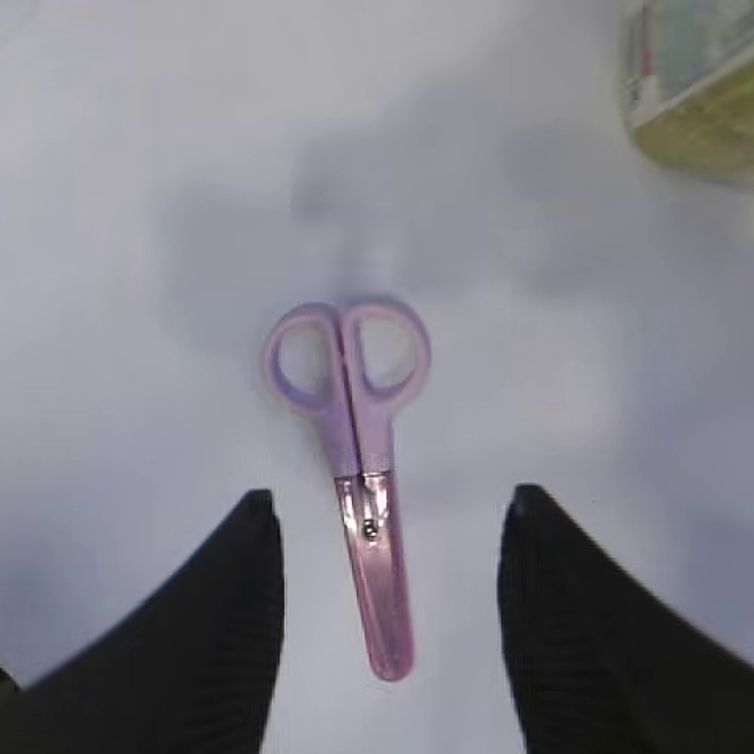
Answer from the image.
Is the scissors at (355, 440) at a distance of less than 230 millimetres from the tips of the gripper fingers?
yes

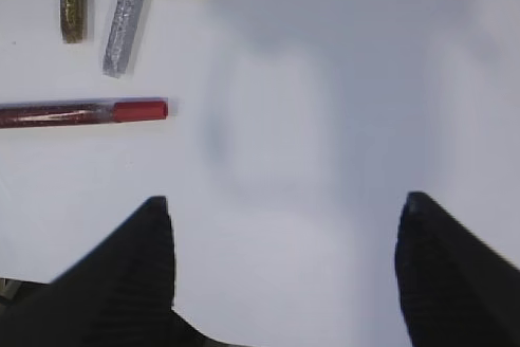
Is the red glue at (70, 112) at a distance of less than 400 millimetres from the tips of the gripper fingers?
yes

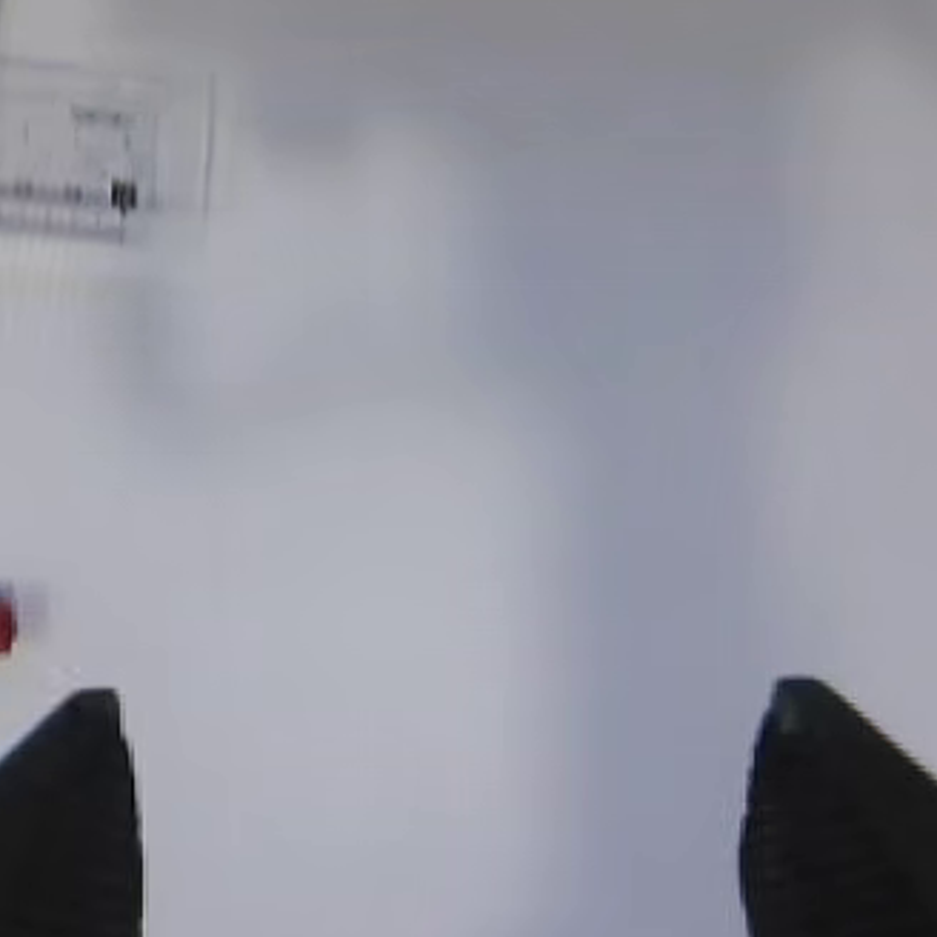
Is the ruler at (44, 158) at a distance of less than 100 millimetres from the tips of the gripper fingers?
no

